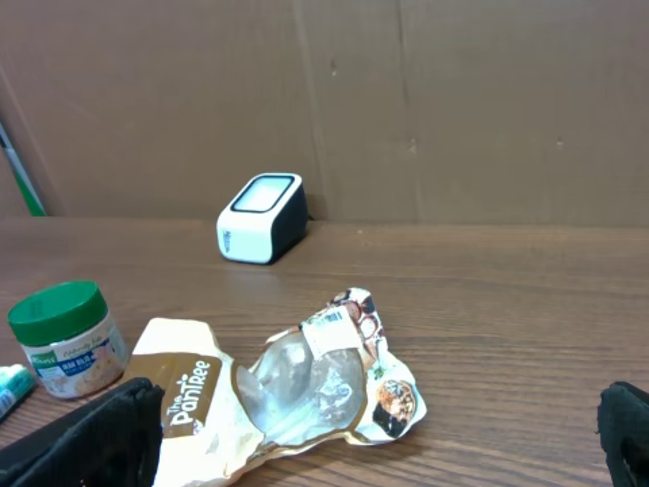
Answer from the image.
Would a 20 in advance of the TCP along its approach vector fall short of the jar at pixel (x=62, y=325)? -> No
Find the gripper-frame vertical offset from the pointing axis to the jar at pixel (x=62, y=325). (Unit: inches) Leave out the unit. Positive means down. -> 5.4
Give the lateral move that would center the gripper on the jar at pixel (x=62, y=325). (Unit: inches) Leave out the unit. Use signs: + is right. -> -10.5
